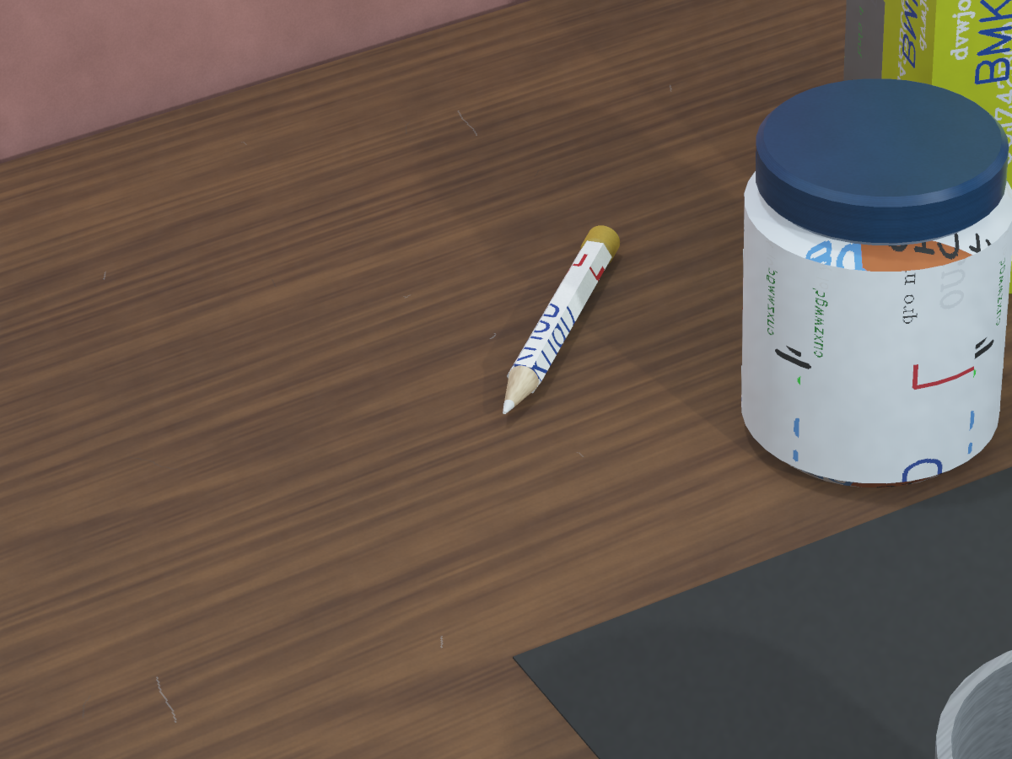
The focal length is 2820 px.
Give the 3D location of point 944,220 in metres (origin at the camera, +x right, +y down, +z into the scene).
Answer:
(0.115, -0.042, 0.737)

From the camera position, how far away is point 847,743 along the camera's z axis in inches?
27.58

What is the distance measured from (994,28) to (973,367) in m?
0.107

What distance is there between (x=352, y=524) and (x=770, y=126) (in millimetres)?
159

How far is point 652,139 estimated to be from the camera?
0.951 meters

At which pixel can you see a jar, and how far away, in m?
(875,282), 0.742 m

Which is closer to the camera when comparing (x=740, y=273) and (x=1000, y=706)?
(x=1000, y=706)

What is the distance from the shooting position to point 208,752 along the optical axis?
707mm

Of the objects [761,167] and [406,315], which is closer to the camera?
[761,167]

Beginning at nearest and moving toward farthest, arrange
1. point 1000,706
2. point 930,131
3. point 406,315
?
point 1000,706 < point 930,131 < point 406,315

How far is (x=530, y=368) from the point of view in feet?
2.706

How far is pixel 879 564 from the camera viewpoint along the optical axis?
758 mm

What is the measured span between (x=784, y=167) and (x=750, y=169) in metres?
0.187

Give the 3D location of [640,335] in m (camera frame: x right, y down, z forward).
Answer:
(0.041, -0.013, 0.854)

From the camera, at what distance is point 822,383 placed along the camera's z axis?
2.510 ft

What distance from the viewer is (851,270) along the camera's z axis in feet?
2.432

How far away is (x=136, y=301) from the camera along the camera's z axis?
880 millimetres

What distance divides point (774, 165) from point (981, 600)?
12.7cm
